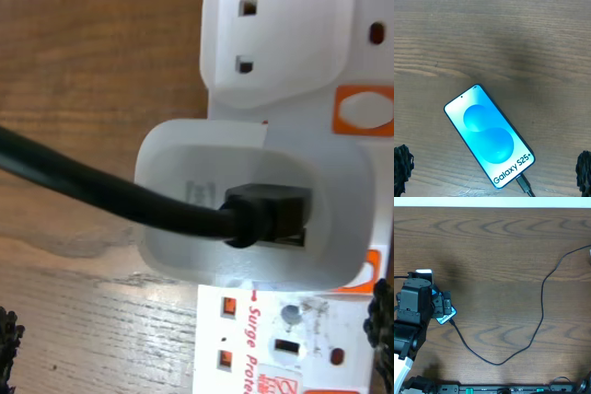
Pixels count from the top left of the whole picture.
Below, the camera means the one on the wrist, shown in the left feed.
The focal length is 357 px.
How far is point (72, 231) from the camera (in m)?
0.19
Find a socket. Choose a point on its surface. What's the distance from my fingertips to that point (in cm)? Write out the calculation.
Where the fingertips would meet: at (176, 325), depth: about 9.5 cm
Socket: at (313, 66), depth: about 11.2 cm
Ahead = object depth - fingertip depth = 11.2 - 9.5 = 1.7 cm
Right of the fingertips: about 4.3 cm
Down from the fingertips: about -7.6 cm
Straight-line distance = sqrt(ahead^2 + right^2 + down^2) = sqrt(1.7^2 + 4.3^2 + (-7.6)^2) = 8.9 cm
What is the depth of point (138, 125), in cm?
16.7
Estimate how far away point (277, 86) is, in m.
0.12
